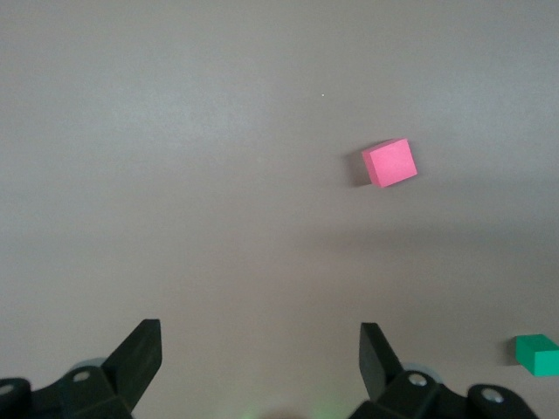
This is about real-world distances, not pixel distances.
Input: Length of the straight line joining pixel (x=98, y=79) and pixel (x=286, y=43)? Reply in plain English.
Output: It's about 318 millimetres.
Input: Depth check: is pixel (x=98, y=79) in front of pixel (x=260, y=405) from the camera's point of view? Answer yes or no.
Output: yes
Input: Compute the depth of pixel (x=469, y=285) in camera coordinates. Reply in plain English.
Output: Estimated at 616 millimetres.
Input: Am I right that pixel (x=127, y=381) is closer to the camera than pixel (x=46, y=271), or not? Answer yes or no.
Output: yes
